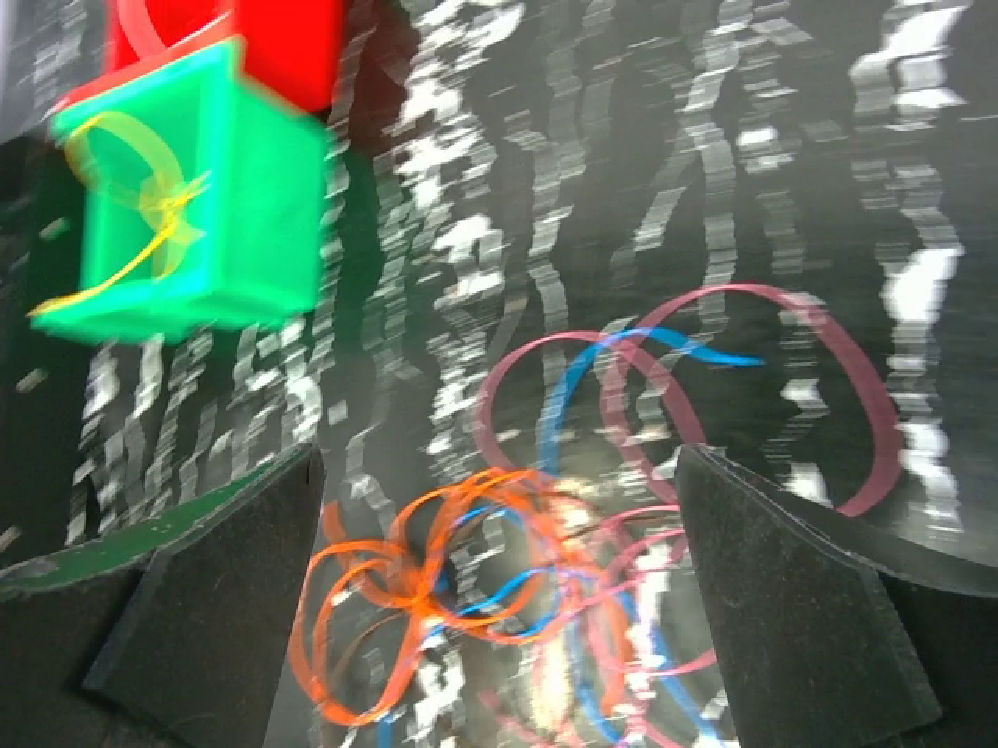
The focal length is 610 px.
(1) Which way should I jog the tool to line it up with the red plastic bin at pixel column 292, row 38, left or right?
Solution: Left.
(2) gripper pushed 17 cm where it points... still short of the red plastic bin? True or false?
Solution: True.
